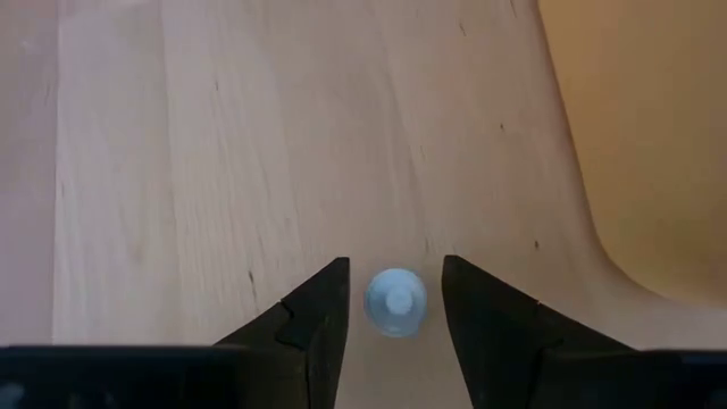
Input: Estimate how far point [303, 175] lies from point [453, 226] in the physical scene. In cm, please.
Output: 6.0 centimeters
Input: Work out how far point [540, 213] is from the camera's viewpoint. In cm, please.
Output: 13.5 centimeters
Input: What distance is there between point [0, 183] and point [540, 213] in cm?
Output: 21.2 centimeters
Input: how far apart point [523, 123] and point [249, 245]
In cm, please.
Output: 11.6 centimeters
Input: Along the viewing direction, how far away is point [523, 123] in cm?
Output: 14.5 centimeters
